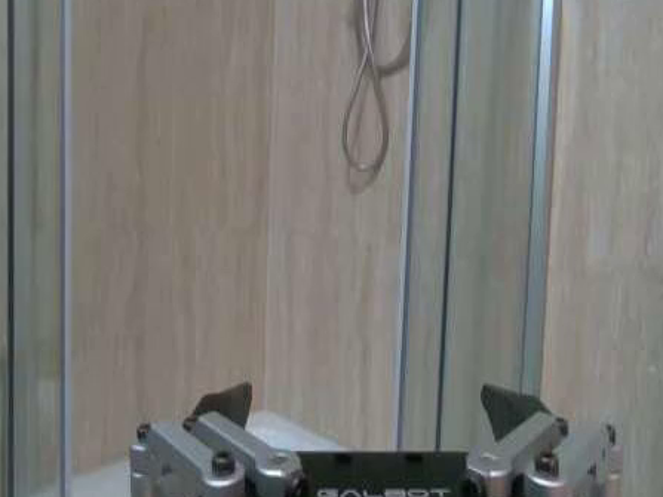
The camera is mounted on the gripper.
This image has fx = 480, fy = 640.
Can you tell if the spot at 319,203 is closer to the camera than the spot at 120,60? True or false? false
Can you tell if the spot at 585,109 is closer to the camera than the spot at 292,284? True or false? true
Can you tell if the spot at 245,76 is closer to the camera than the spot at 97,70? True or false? false
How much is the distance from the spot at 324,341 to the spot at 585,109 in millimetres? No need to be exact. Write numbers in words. six hundred seventy-six millimetres
